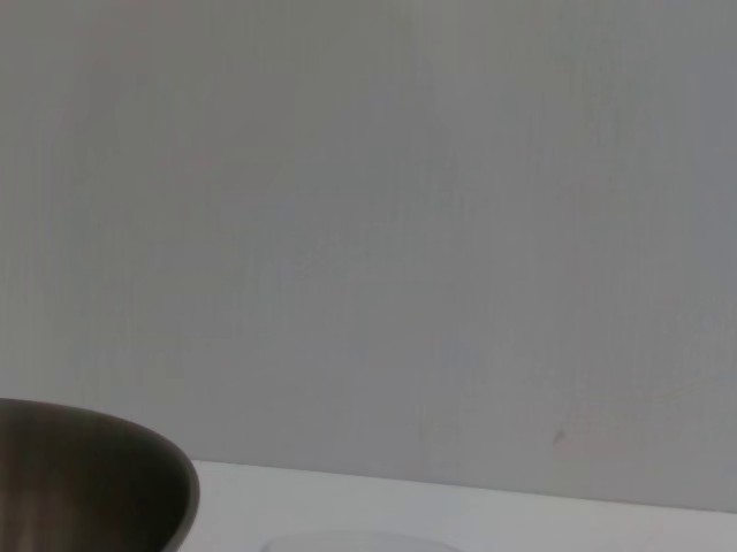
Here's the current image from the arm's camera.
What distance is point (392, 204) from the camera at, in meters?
I'd estimate 0.43 m.
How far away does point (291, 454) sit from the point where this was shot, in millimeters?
482 mm from the camera.
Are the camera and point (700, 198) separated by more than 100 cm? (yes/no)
No
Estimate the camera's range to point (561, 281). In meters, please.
That's 0.43 m.
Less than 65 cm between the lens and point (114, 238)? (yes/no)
Yes
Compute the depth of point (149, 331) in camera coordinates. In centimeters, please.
Its depth is about 48 cm.
